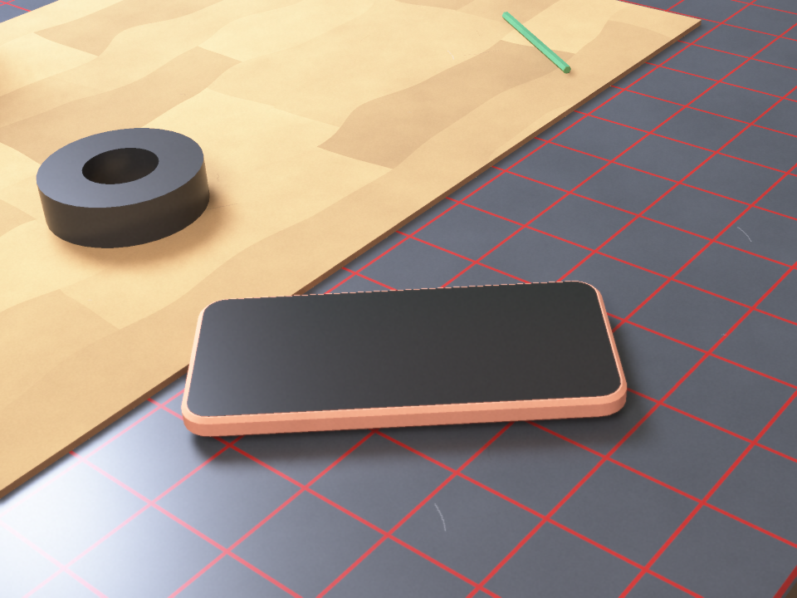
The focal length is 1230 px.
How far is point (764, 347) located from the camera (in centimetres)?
43.0

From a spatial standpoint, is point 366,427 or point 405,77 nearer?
point 366,427

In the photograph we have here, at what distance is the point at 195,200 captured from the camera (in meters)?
0.511

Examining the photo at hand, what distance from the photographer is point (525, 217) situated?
51.0 cm

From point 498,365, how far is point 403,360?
3.2cm

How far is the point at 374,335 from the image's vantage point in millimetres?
428

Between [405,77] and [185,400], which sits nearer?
[185,400]

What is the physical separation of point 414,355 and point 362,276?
7.0cm

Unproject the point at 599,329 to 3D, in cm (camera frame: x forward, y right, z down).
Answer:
(42.4, 6.9, 1.0)

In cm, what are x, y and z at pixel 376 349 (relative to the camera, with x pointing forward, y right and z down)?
(42.1, -0.8, 1.7)

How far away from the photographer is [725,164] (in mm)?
538

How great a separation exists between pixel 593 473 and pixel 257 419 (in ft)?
0.352

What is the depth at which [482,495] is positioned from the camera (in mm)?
376

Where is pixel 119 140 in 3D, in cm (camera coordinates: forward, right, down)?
(53.6, -12.1, -6.9)

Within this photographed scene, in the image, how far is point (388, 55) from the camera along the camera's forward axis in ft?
2.118

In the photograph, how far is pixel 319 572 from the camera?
353mm

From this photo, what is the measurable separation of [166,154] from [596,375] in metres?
0.221

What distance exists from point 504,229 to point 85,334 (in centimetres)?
17.1

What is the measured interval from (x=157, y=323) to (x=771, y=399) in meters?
0.218

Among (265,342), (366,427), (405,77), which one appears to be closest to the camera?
(366,427)

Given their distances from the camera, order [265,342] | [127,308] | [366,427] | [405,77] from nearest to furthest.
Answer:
[366,427] < [265,342] < [127,308] < [405,77]

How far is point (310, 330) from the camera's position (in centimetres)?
43.1
